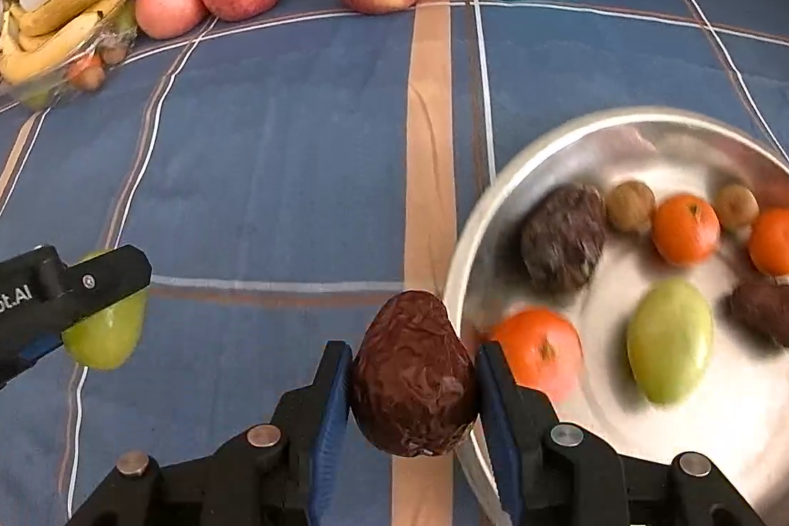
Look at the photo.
* **closest between the plate and the big dark dried date at (412,390):** the big dark dried date
